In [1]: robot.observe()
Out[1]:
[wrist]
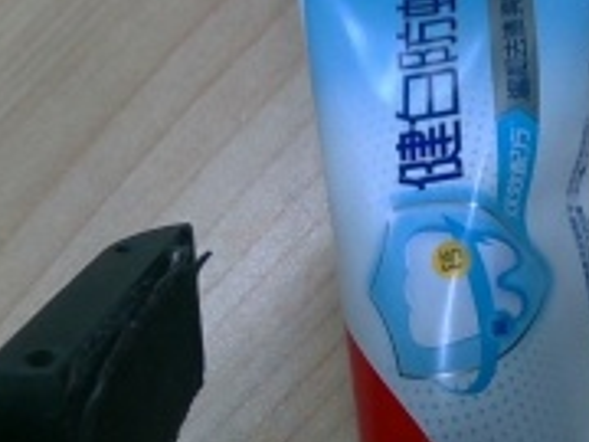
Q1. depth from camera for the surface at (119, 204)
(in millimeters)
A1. 148 mm

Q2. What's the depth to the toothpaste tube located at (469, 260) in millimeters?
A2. 105 mm

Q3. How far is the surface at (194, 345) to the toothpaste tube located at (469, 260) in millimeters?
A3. 42 mm

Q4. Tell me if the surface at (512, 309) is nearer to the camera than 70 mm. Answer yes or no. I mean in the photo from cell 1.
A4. no

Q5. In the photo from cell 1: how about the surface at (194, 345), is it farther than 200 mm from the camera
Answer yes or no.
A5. no

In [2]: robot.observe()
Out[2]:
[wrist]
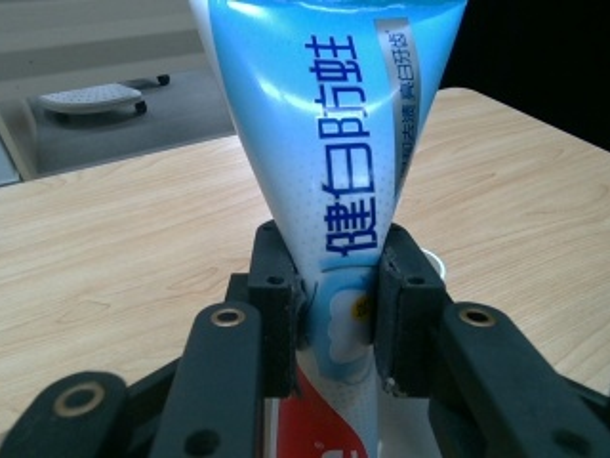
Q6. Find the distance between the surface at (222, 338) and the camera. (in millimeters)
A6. 65 mm

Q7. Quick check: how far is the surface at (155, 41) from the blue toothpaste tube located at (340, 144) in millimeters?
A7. 1421 mm

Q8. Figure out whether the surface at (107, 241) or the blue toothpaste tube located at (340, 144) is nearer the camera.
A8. the blue toothpaste tube located at (340, 144)

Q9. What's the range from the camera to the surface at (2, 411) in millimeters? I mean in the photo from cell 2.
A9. 208 mm

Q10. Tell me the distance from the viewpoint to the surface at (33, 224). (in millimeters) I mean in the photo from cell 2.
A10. 323 mm

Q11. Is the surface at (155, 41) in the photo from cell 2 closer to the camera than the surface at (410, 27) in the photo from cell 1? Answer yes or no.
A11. no

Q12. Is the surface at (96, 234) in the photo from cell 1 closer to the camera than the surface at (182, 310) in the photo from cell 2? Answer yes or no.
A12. yes

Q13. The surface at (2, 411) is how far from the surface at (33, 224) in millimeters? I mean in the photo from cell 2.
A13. 164 mm

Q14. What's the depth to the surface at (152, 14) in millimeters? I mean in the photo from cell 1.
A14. 149 mm

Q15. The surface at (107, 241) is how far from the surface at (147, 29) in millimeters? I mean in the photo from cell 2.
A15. 1182 mm

